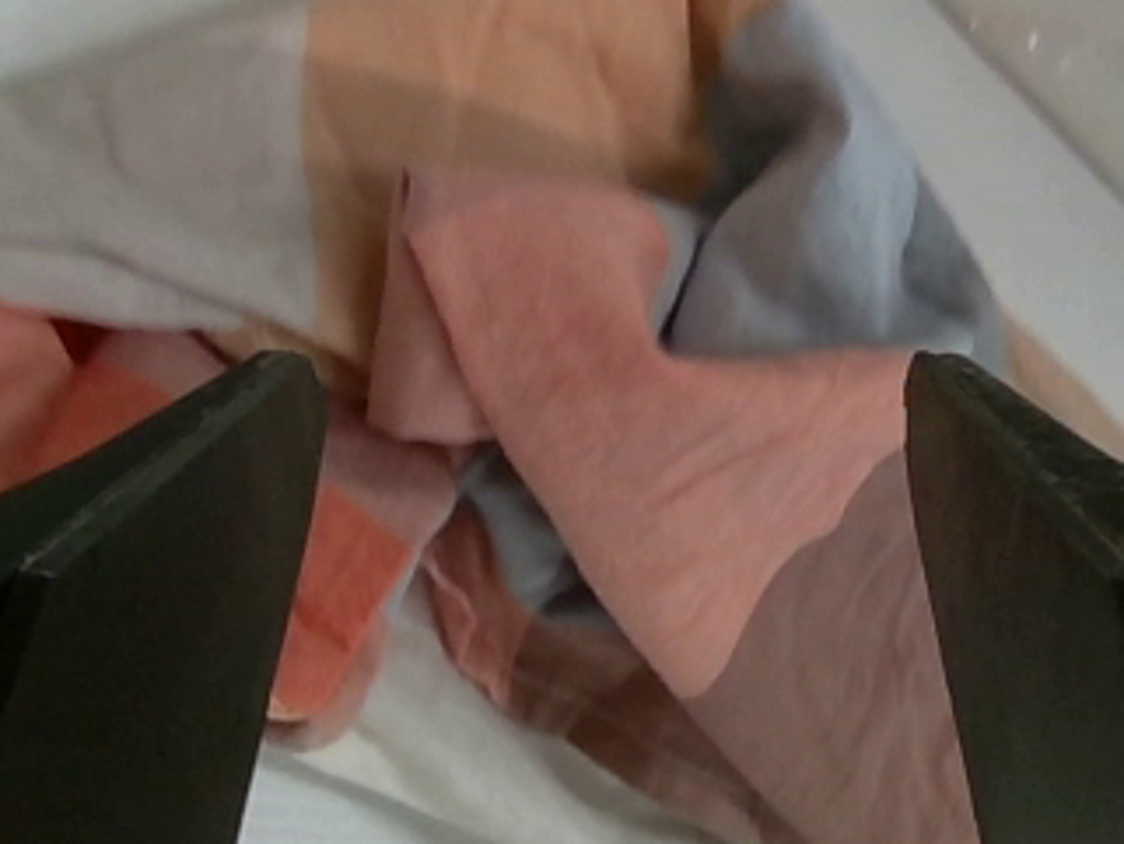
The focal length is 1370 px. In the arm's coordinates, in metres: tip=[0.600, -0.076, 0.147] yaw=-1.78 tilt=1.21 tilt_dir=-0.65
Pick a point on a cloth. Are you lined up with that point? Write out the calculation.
Cloth: pixel (604, 253)
Where the gripper would land if lowered vertically: (100, 387)
Error right in the image ≈ 0.057 m
Error up in the image ≈ 0.021 m
Image right, in the arm's axes = (cos(yaw), sin(yaw)) = (cos(-1.78), sin(-1.78)) = (-0.208, -0.978)
Image up, in the arm's axes = (-sin(yaw), cos(yaw)) = (0.978, -0.208)
Move = error right × image right + error up × image up = 0.057 × (-0.208, -0.978) + 0.021 × (0.978, -0.208) = (0.009, -0.060) m
Goal = tip + move = (0.600, -0.076) + (0.009, -0.060) = (0.609, -0.136) m
Distance to move = √(0.009² + (-0.060)²) = 0.061 m
Lined up (within 0.02 m)? 0.061 ≥ 0.02, so no
